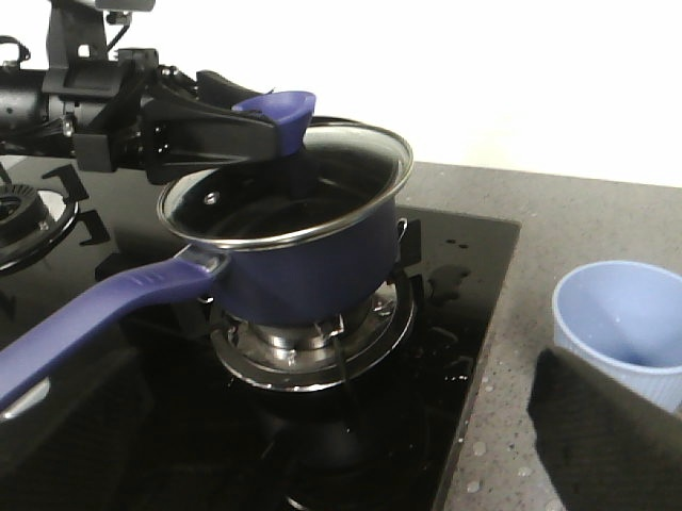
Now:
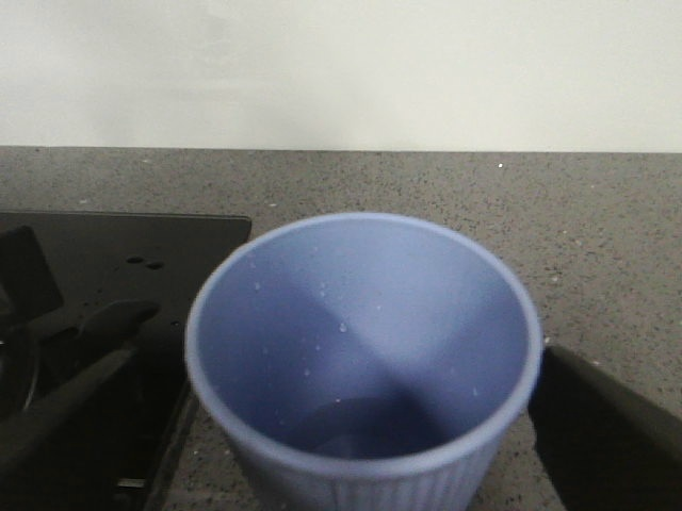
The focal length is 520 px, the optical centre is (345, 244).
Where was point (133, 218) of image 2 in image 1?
[443, 214]
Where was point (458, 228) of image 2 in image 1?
[675, 248]
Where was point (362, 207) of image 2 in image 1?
[601, 223]
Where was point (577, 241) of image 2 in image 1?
out of view
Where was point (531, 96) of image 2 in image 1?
out of view
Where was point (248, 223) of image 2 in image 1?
[519, 226]
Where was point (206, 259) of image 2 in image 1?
[493, 246]
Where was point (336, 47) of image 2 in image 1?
[596, 108]
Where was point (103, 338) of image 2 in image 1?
[442, 283]
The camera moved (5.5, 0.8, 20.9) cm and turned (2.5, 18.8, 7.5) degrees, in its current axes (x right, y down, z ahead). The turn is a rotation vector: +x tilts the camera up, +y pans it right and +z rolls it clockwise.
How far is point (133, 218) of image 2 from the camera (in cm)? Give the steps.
Match in image 1: (443, 214)
Lens distortion: small
Without the rotation = (443, 214) rotated by (-2.5, -18.8, -7.5) degrees = (268, 236)
Shift in x = 268 - 133 = 135 px
Pixels from centre = 268 - 345 = -77 px
Depth = (focal length * move right - pixels from centre * move ahead) / shift = (520 * 5.5 - (-77) * 20.9) / 135 = (2860 - (-1609.3)) / 135 = 4469.3 / 135 = 33.1 cm
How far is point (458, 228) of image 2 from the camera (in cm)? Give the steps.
Match in image 1: (675, 248)
Lens distortion: small
Without the rotation = (675, 248) rotated by (-2.5, -18.8, -7.5) degrees = (471, 242)
Shift in y = 242 - 228 = 14 px
Pixels from centre = 242 - 244 = -2 px
Depth = (focal length * move down - pixels from centre * move ahead) / shift = (520 * 0.8 - (-2) * 20.9) / 14 = (416 - (-41.8)) / 14 = 457.8 / 14 = 32.7 cm
